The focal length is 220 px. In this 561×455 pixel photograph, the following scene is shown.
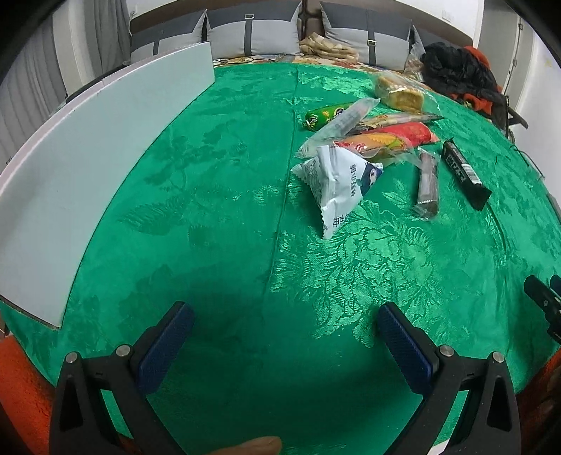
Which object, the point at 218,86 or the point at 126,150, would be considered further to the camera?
the point at 218,86

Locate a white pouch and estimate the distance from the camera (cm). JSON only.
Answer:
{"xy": [337, 182], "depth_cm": 11.4}

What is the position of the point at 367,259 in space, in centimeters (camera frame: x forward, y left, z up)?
(12.4, -5.3, -1.9)

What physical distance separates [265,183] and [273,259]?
6.7 cm

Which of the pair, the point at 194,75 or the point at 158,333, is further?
the point at 194,75

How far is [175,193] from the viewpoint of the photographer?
16.2 centimetres

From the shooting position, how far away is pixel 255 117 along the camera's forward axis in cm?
23.9

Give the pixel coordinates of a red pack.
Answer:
[404,134]

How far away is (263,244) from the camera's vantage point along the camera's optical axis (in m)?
0.13

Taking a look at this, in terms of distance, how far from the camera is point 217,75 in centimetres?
40.8

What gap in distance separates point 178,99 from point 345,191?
27.4cm

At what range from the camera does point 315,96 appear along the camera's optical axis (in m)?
0.29

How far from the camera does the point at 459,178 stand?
0.17 meters

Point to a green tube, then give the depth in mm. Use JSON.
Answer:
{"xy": [321, 117], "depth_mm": 208}

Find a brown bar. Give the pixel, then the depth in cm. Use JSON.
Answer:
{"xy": [428, 182], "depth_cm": 14.8}

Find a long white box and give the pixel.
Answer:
(86, 164)

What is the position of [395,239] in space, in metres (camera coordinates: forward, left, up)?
(0.134, -0.078, -0.007)

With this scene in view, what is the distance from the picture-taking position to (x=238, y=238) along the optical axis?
13.5 centimetres

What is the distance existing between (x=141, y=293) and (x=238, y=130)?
18.6 centimetres

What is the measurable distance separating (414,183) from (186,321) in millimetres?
203

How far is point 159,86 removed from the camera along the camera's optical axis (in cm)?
19.5

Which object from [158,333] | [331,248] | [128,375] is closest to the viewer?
[128,375]
